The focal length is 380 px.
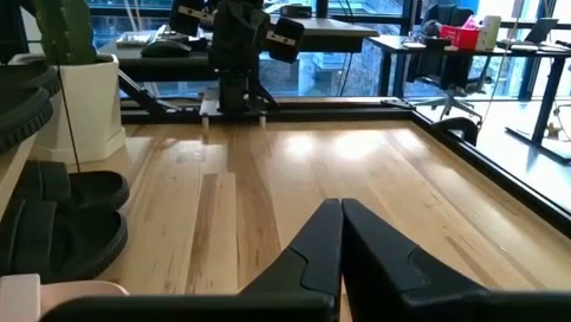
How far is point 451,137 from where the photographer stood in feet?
2.196

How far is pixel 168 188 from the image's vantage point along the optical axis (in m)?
0.496

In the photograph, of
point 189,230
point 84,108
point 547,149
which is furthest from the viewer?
point 547,149

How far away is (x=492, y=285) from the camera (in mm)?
345

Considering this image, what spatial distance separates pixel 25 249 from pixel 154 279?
0.329ft

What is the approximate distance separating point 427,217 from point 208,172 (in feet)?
0.970

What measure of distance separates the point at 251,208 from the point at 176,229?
88 millimetres

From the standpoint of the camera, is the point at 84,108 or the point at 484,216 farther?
the point at 84,108

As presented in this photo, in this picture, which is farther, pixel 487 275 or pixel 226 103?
pixel 226 103

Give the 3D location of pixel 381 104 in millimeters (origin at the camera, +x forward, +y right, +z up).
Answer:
(842, 215, 126)

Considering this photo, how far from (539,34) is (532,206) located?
119.24 inches

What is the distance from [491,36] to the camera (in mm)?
2406

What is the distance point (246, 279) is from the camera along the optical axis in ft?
1.135

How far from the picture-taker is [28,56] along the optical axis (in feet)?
1.800

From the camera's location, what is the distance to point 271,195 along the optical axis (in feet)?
1.599

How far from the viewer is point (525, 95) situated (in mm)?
3561

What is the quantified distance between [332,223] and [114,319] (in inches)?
2.24

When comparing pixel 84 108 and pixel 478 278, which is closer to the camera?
pixel 478 278

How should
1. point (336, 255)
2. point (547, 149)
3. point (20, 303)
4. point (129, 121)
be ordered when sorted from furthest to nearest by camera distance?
point (547, 149)
point (129, 121)
point (20, 303)
point (336, 255)

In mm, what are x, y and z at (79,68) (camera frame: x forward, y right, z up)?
(514, -270, 122)

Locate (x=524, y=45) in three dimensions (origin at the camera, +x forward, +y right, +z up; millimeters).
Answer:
(2536, 1666, 803)

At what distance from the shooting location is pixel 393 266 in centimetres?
6.6

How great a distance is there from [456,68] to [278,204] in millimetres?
2828
